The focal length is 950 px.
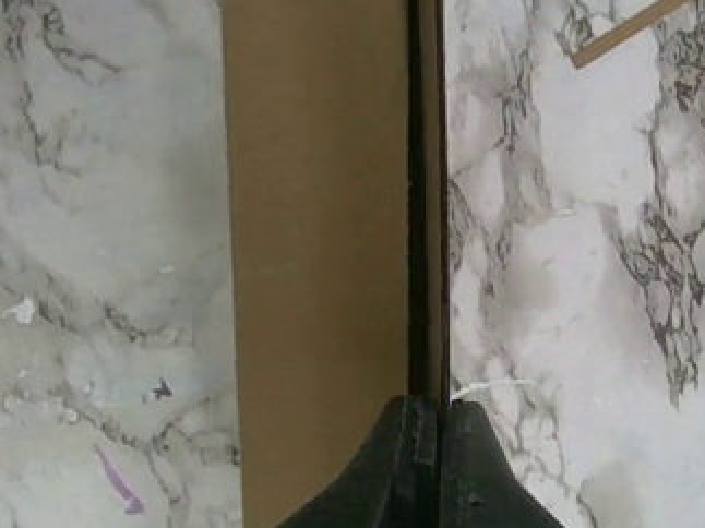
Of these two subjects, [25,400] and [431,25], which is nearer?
[431,25]

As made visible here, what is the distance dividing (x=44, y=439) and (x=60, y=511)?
0.02 meters

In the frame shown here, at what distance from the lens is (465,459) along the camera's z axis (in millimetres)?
110

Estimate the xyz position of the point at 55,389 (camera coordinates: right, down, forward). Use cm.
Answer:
(-8.9, 3.9, 30.1)

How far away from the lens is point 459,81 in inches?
11.33

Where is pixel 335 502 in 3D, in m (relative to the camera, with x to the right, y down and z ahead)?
(-0.002, 0.025, 0.098)

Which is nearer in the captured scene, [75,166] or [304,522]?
[304,522]

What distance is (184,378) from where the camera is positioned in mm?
303

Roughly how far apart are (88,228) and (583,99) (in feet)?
0.51

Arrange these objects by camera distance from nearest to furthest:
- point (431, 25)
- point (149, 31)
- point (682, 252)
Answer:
point (431, 25)
point (149, 31)
point (682, 252)

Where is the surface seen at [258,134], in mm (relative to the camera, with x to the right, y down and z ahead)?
(-14, -21, 156)

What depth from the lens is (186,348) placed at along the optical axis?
11.83 inches

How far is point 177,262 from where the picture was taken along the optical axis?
295 mm

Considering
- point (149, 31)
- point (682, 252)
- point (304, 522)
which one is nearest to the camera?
point (304, 522)

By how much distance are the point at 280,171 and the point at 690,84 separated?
184 mm

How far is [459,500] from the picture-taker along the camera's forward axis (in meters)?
0.10

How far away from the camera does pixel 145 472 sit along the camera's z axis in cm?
30.8

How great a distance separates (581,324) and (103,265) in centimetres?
15.0

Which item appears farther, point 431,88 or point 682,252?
point 682,252

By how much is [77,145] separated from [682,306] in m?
0.20

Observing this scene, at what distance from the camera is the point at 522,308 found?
11.93 inches

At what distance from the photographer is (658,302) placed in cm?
30.5

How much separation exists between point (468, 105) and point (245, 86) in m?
0.15
